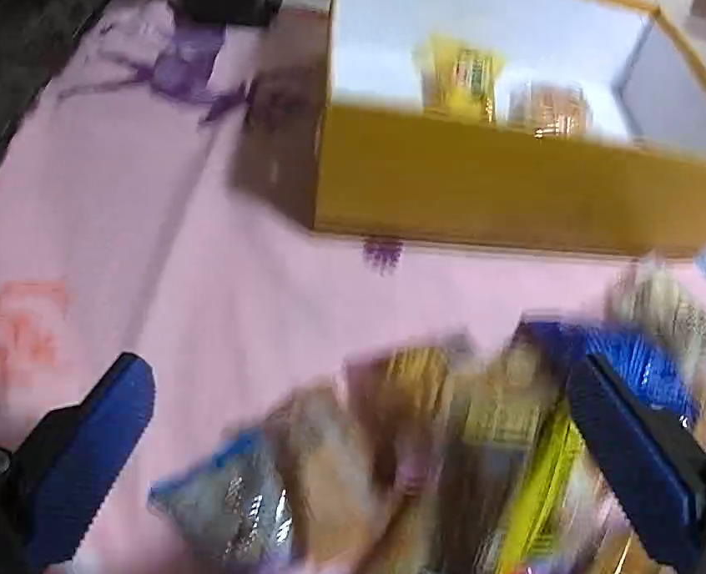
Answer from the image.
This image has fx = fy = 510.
Point 108,123 lies at roughly 0.373 m from the camera.
The depth of point 346,531 is 0.234 m.
The vector from point 522,146 to point 285,380 has a length of 0.187 m.
Point 13,102 and point 108,123 are 0.094 m apart.
Relative to the camera, point 285,380 sits at a depth of 0.294 m.
Seen from the camera, point 577,400 lies at a depth of 0.109 m.
